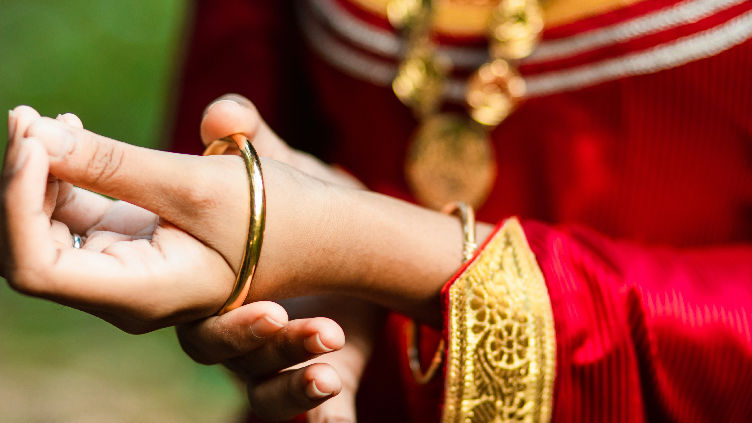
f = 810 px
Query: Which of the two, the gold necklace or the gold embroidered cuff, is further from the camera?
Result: the gold necklace
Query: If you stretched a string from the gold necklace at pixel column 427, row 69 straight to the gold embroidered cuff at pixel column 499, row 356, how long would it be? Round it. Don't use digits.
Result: eighteen centimetres
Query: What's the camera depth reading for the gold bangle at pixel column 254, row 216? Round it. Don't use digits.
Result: twenty-nine centimetres
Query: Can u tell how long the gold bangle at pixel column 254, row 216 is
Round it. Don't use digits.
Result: six centimetres
